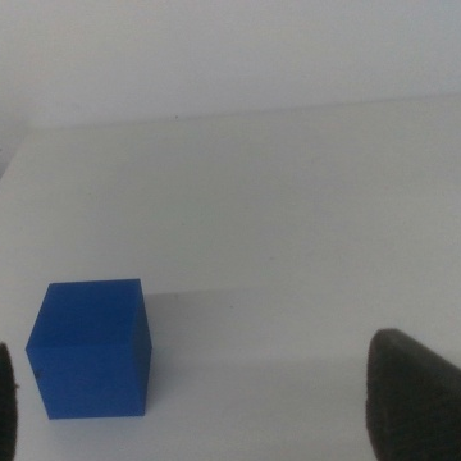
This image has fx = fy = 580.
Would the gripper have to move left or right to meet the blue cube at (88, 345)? Left, as far as I can tell.
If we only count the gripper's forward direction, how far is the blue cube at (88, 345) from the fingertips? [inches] Roughly 4.6 in.
